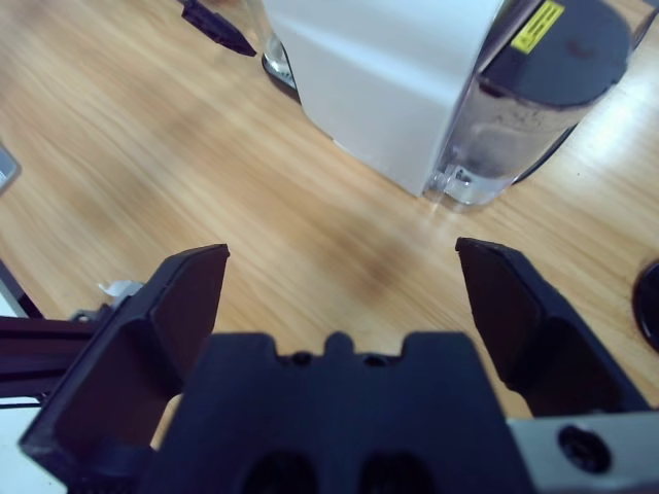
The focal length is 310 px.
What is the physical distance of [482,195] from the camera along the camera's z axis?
0.293 meters

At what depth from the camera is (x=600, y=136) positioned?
344mm

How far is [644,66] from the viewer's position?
1.178 feet

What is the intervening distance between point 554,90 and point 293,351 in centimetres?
29.7

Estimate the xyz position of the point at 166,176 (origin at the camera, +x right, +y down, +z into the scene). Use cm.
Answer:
(-21.5, -10.6, 38.2)

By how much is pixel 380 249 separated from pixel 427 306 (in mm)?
78

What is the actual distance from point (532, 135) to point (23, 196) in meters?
0.582

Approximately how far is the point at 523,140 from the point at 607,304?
8.45 inches

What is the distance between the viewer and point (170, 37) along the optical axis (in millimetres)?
435

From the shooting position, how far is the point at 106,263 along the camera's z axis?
0.361 metres

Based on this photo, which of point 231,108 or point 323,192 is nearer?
point 323,192

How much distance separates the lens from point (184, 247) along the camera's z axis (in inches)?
14.12

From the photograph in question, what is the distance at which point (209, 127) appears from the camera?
394 millimetres

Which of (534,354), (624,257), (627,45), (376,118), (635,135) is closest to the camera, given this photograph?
(534,354)

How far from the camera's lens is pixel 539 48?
18.1 centimetres

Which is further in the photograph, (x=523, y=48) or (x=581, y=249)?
(x=581, y=249)

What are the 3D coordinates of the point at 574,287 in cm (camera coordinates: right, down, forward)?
(24.1, 2.7, 31.0)

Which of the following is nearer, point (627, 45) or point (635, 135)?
point (627, 45)

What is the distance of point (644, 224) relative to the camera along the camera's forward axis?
31.8 cm

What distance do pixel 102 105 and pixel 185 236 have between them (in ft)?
0.803

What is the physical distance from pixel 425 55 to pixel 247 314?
28.1 centimetres

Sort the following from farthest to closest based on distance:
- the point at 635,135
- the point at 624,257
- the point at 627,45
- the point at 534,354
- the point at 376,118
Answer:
the point at 635,135 → the point at 624,257 → the point at 376,118 → the point at 627,45 → the point at 534,354

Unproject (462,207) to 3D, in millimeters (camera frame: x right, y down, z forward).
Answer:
(133, -58, 325)
